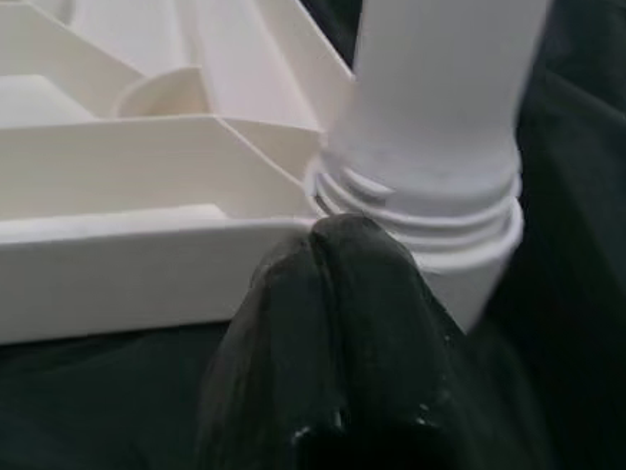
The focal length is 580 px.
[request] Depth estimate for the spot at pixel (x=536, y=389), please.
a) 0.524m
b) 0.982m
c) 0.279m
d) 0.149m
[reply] d)
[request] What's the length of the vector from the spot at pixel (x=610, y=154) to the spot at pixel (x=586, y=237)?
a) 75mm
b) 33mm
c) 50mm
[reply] c)
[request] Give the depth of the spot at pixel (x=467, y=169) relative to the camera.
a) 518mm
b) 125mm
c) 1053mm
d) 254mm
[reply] b)
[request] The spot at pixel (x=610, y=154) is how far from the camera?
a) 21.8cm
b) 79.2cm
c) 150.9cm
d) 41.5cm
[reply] a)
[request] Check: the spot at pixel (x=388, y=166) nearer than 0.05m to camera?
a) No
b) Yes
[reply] a)
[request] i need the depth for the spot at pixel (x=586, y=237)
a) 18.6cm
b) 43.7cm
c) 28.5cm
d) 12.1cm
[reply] a)
